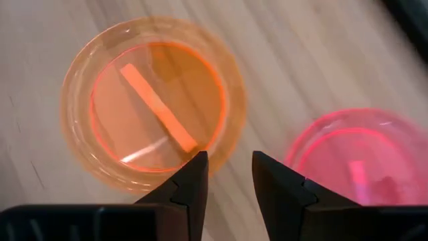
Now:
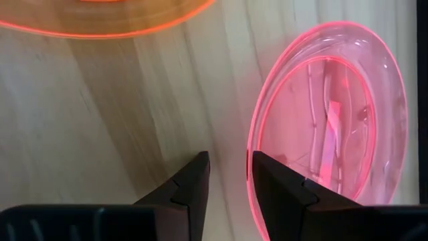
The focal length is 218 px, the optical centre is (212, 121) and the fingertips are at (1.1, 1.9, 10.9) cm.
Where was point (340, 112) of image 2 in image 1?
[365, 166]
